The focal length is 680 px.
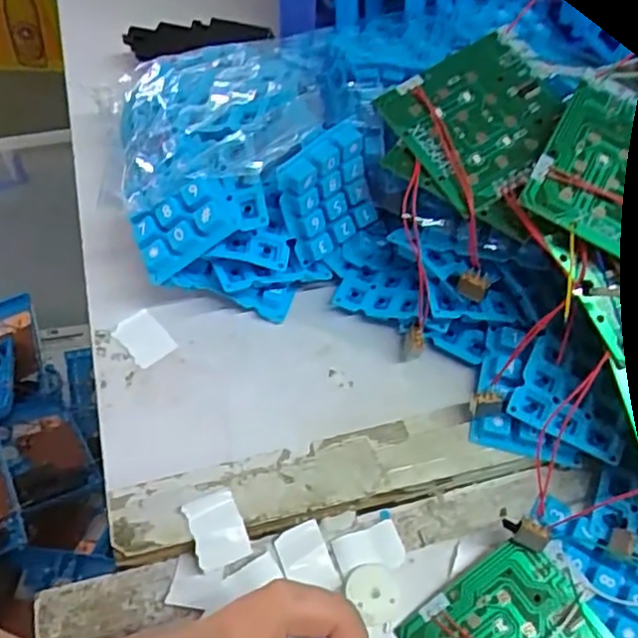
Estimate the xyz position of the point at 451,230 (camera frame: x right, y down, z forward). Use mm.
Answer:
(61, -41, 312)

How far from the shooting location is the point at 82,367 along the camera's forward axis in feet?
3.39

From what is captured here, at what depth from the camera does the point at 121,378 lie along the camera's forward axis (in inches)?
12.65

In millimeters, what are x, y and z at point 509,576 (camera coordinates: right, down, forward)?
(77, 104, 276)

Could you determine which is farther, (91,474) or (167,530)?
(91,474)

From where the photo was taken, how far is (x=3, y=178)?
85.9cm

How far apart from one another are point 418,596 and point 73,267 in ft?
3.07

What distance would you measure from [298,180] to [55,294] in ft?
3.01

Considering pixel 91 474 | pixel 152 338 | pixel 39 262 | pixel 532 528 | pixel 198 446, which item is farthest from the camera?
pixel 39 262

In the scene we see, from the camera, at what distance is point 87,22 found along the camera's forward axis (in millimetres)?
745

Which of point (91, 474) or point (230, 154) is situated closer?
point (230, 154)

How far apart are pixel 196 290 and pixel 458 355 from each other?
13.4cm

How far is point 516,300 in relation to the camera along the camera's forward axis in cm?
32.3

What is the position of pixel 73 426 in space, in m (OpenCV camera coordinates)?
(-0.356, 0.156, 0.985)

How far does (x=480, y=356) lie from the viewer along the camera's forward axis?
0.33 m

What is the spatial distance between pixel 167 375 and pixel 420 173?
0.15 meters

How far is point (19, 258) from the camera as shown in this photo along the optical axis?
1067 millimetres

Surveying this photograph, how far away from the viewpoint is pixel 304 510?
0.29 m

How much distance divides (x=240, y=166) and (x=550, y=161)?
0.13 meters

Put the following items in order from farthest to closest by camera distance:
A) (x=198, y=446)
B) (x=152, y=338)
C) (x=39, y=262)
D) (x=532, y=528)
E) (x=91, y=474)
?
(x=39, y=262) > (x=91, y=474) > (x=152, y=338) > (x=198, y=446) > (x=532, y=528)

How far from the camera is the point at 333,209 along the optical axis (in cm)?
32.7

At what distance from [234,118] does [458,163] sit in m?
0.11

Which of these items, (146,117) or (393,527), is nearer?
(393,527)
